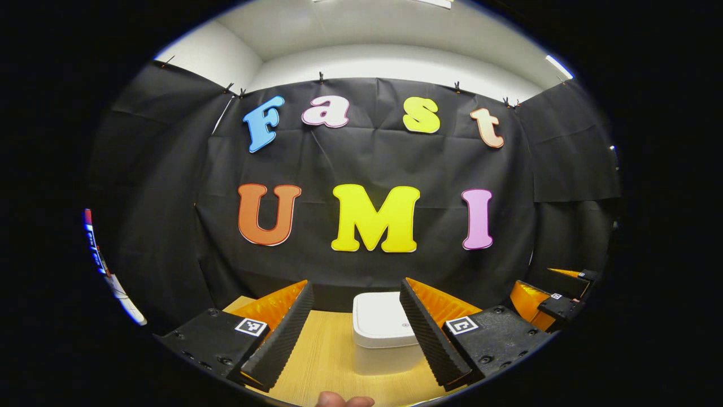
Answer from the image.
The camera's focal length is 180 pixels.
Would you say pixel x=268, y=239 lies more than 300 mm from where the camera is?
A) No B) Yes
B

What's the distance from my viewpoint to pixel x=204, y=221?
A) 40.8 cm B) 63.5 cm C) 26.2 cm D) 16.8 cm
B

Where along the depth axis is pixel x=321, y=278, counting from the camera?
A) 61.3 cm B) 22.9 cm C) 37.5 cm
A

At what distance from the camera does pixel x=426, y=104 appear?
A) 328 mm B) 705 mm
B

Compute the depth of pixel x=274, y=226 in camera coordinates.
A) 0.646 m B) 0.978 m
A

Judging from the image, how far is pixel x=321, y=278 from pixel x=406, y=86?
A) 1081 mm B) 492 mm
A

